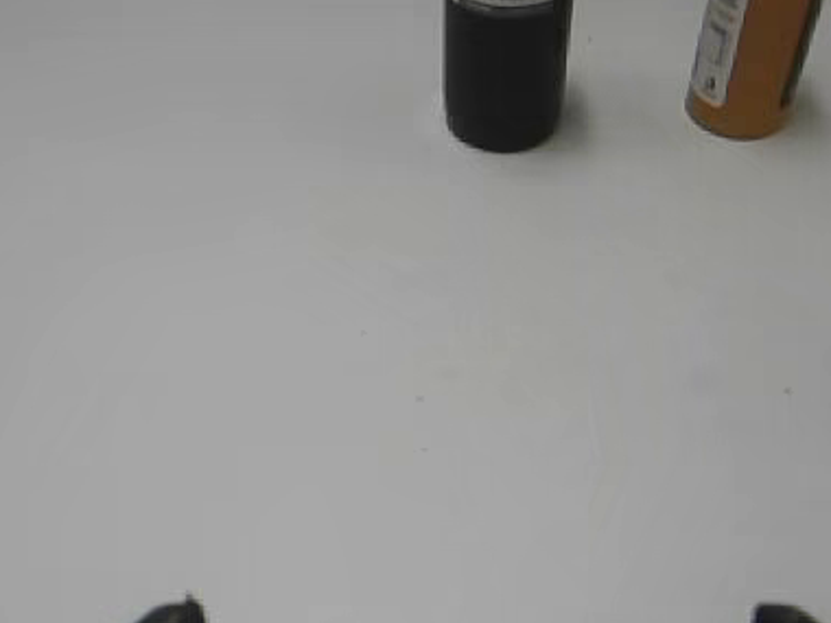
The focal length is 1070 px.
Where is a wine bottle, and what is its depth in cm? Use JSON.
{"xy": [510, 16], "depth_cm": 46.6}
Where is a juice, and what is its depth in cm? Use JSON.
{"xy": [766, 16], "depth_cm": 47.8}
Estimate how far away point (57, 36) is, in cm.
57.8
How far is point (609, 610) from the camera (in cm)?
35.2
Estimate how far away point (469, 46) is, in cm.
48.5
